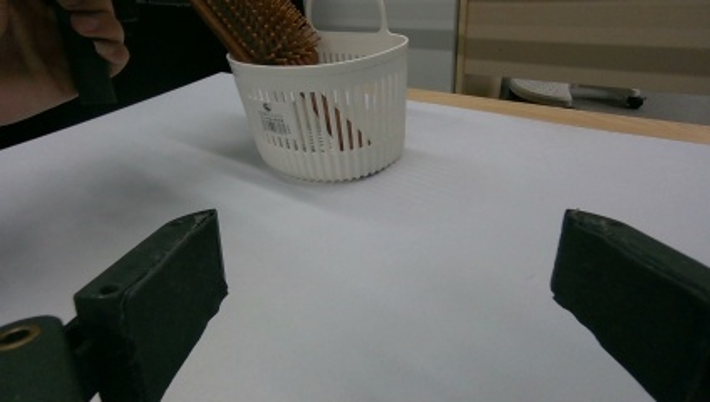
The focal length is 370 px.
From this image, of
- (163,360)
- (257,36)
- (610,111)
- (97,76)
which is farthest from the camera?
(610,111)

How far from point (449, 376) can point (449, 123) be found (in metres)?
0.287

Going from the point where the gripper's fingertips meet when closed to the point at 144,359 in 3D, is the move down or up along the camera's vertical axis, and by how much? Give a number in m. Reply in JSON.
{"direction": "down", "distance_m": 0.021}

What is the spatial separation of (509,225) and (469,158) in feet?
0.321

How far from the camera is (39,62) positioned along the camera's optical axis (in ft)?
0.860

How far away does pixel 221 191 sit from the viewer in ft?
1.057

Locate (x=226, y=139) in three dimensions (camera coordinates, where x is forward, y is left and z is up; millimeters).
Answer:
(415, 145, 69)

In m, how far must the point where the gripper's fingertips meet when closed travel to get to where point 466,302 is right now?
0.116

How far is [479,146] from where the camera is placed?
0.347m

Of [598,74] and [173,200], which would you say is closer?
[173,200]

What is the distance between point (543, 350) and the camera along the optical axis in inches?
6.89

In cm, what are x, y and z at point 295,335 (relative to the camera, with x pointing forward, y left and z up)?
(19.5, 3.1, -7.3)

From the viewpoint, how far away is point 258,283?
0.228 m

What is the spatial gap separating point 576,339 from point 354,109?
0.203 meters

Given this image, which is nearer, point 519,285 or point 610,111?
point 519,285

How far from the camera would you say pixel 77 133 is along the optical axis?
1.572 ft

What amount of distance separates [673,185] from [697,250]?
0.250ft

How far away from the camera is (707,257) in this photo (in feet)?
0.688

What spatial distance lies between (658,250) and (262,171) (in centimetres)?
31.4

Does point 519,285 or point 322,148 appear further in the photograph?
point 322,148

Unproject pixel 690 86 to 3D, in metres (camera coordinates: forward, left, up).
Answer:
(1.092, -1.014, 0.345)

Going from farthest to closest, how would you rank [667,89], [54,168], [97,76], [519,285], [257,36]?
[667,89]
[54,168]
[257,36]
[97,76]
[519,285]

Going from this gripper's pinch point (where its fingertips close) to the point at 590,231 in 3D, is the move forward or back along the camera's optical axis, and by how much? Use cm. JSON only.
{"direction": "back", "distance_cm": 3.2}

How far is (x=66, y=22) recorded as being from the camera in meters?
0.256

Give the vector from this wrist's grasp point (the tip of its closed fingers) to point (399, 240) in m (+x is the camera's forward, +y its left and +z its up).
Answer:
(0.137, -0.022, -0.021)

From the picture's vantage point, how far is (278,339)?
0.194 meters

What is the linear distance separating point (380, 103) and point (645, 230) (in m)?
0.200
